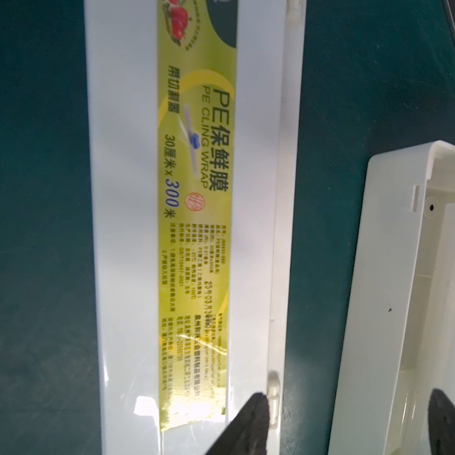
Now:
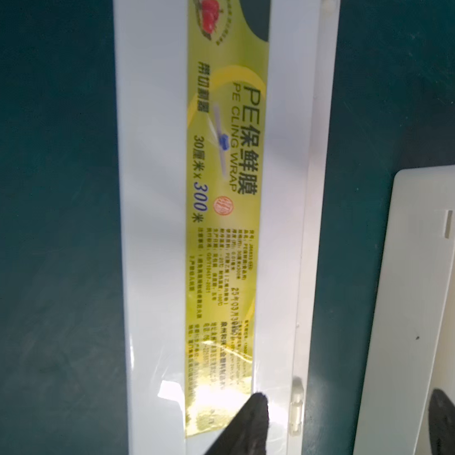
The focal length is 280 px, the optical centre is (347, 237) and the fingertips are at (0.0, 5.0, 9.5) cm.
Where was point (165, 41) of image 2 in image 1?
[136, 45]
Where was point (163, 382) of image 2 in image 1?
[137, 377]
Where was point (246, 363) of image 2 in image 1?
[221, 355]
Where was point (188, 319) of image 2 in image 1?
[162, 312]
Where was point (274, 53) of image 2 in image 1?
[242, 58]
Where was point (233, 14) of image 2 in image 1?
[202, 22]
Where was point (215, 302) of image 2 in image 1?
[188, 296]
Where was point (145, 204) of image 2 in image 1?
[118, 200]
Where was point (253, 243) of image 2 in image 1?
[226, 238]
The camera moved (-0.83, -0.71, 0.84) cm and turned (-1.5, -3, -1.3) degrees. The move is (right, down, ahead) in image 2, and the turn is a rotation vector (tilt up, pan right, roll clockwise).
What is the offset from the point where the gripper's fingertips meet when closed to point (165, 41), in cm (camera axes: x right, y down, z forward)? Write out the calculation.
Match in image 1: (136, 45)
Lens distortion: small
Corrected for the turn = (136, 45) rotated by (1.5, 3, 1.3) degrees = (159, 37)
Shift in x = 159 − 165 = -6 px, too small to triangulate
Estimated depth ≈ 10.3 cm
Right of the camera ≈ -6.7 cm
Down from the camera ≈ -6.8 cm
Offset = (right, down, depth) − fingertips = (-6.7, -6.8, 10.3) − (0.0, 5.0, 9.5) = (-6.7, -11.8, 0.8) cm
Between the fingers? no
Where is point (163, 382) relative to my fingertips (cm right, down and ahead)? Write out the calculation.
Match in image 1: (137, 377)
Lens distortion: small
Corrected for the turn = (137, 377) rotated by (1.5, 3, 1.3) degrees = (159, 359)
Shift in y = 359 − 382 = -23 px
Pixels from centre = 359 − 237 = 122 px
Depth = (focal length × move down − pixels from centre × move ahead) ÷ shift = (280 × (-0.71) − 122 × 0.84) ÷ (-23) = (-198.8 − 102.48) ÷ (-23) = -301.28 ÷ (-23) = 13.1 cm
Right of the camera ≈ -8.6 cm
Down from the camera ≈ 6.3 cm
Offset = (right, down, depth) − fingertips = (-8.6, 6.3, 13.1) − (0.0, 5.0, 9.5) = (-8.6, 1.3, 3.6) cm
Between the fingers? no
